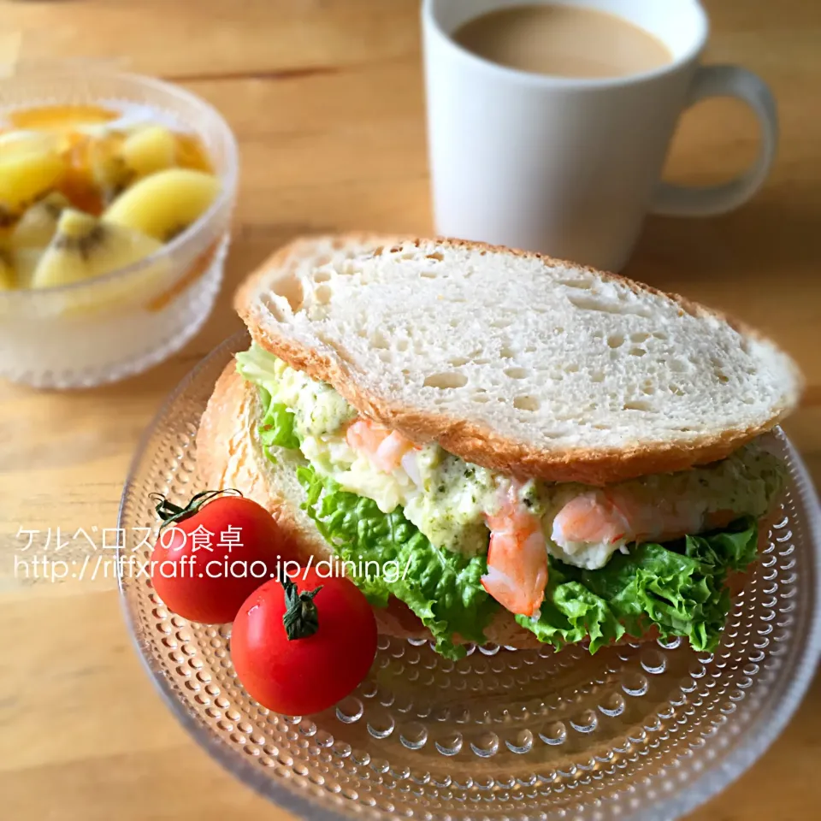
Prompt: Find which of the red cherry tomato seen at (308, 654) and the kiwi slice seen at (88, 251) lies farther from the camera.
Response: The kiwi slice

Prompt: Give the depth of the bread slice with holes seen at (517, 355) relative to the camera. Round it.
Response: 31cm

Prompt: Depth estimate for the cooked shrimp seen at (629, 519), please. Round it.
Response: 29cm

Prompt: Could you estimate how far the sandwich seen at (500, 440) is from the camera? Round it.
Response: 29cm

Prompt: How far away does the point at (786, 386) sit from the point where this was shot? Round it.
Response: 31cm

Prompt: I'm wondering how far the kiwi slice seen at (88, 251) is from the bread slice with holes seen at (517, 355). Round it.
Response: 12cm

